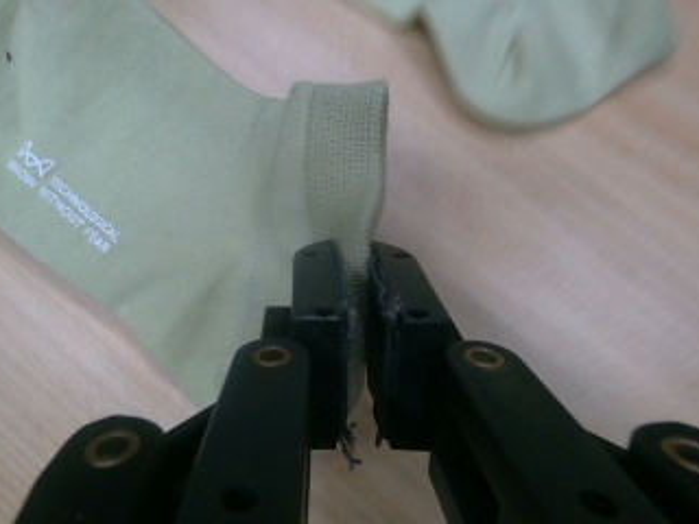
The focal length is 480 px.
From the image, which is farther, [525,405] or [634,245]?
[634,245]

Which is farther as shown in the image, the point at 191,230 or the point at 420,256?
the point at 420,256

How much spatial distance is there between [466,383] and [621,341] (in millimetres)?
95

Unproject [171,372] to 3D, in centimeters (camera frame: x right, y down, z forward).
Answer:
(-4.4, 2.7, 11.4)

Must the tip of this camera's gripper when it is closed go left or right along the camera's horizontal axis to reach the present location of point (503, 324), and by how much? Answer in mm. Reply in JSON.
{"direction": "right", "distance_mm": 46}

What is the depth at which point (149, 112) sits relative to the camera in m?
0.13

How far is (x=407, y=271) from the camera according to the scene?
91 millimetres

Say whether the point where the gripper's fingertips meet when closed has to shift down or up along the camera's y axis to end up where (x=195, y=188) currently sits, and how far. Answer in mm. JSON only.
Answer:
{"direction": "up", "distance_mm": 26}

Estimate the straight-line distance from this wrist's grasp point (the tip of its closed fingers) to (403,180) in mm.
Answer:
50

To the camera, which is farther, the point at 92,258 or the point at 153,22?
the point at 153,22

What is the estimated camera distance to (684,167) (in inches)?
6.08

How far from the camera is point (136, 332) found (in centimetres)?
11.9

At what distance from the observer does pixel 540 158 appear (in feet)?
0.50

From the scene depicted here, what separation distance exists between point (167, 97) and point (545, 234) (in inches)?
4.67

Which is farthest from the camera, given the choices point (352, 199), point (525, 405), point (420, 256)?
point (420, 256)

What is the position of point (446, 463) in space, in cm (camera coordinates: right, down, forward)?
(1.5, 3.1, 7.4)

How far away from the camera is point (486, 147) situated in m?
0.15

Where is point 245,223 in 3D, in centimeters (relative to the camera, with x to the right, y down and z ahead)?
(-2.6, -1.0, 11.9)

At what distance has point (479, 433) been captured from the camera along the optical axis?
6.2cm

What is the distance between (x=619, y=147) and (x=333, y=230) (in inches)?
4.13

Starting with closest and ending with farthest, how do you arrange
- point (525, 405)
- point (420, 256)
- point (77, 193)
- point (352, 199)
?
point (525, 405), point (352, 199), point (77, 193), point (420, 256)

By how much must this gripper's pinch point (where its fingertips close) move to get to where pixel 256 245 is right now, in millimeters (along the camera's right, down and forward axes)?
(-20, -10, 2)

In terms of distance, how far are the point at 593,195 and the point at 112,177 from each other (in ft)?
0.46

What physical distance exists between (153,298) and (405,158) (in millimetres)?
84

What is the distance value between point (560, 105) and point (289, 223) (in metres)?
0.10

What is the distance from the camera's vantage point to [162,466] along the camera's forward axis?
2.21 inches

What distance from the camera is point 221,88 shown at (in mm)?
140
